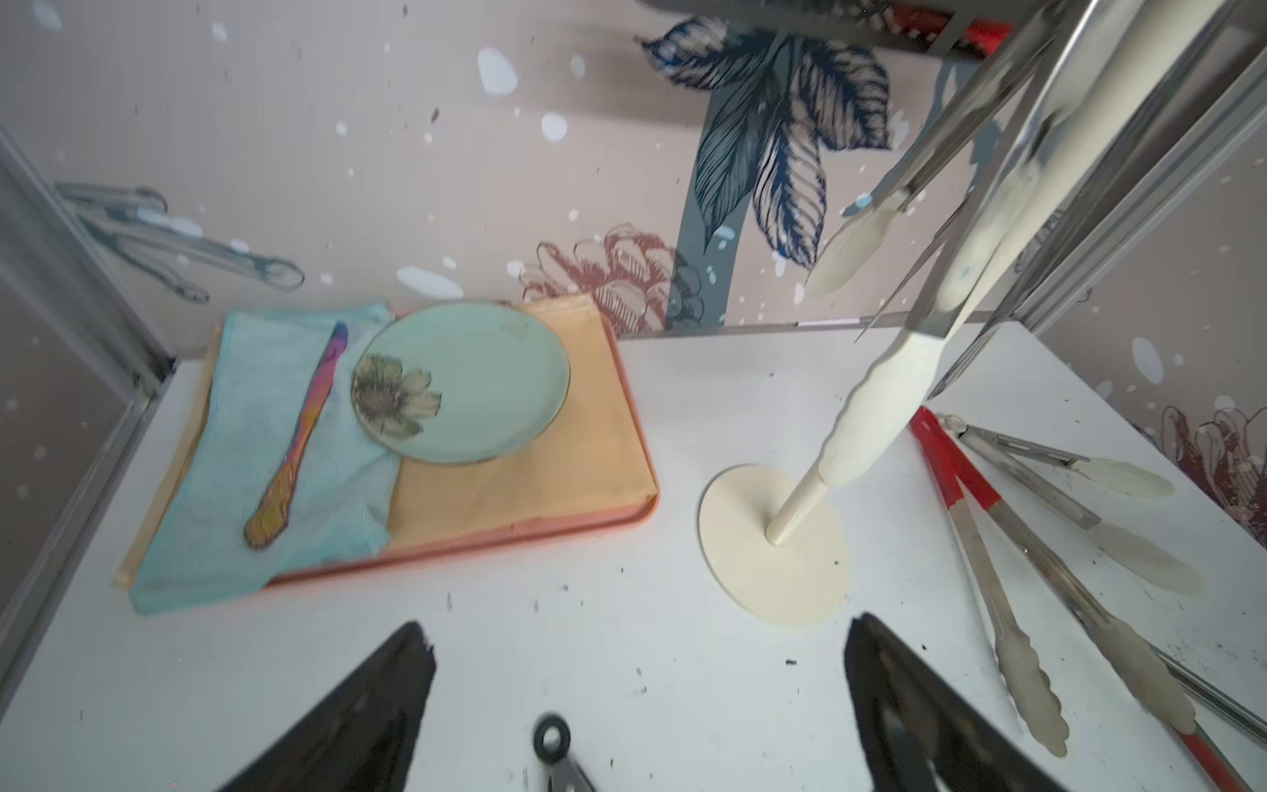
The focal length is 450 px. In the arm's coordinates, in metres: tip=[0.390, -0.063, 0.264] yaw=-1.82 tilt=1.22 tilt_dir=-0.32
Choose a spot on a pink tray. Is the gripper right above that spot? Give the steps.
Pink tray: at (616, 521)
Where the gripper would land: (557, 761)
Offset right in the picture ≈ 0.034 m
Offset up in the picture ≈ 0.153 m
Picture right, in the arm's axes = (cos(yaw), sin(yaw)) = (cos(-1.82), sin(-1.82)) = (-0.247, -0.969)
Picture up, in the arm's axes = (-sin(yaw), cos(yaw)) = (0.969, -0.247)
Move = offset right × picture right + offset up × picture up = 0.034 × (-0.247, -0.969) + 0.153 × (0.969, -0.247) = (0.140, -0.071) m
Target = tip + move = (0.390, -0.063) + (0.140, -0.071) = (0.530, -0.134) m
Length of the move = √(0.140² + (-0.071)²) = 0.157 m
Lined up (within 0.02 m)? 0.157 ≥ 0.02, so no
